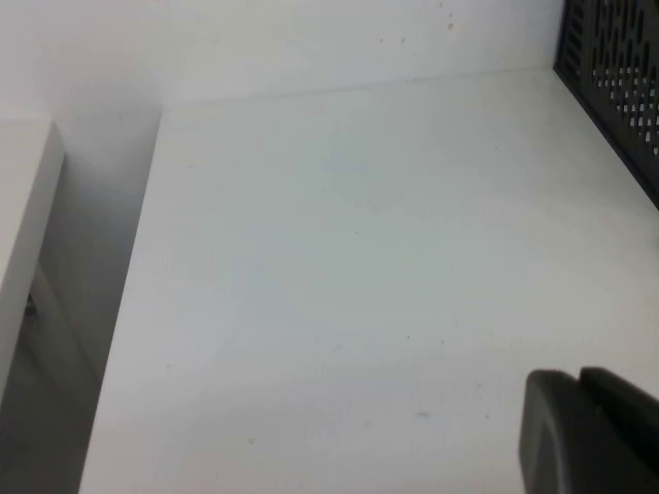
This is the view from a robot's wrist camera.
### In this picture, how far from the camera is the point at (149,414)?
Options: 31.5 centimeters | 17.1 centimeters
31.5 centimeters

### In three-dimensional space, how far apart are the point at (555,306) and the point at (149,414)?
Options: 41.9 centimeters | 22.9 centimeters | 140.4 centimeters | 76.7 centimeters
22.9 centimeters

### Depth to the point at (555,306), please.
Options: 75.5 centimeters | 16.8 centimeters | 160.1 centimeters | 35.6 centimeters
35.6 centimeters

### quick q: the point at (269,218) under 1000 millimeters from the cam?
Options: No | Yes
Yes

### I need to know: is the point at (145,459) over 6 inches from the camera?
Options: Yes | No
Yes

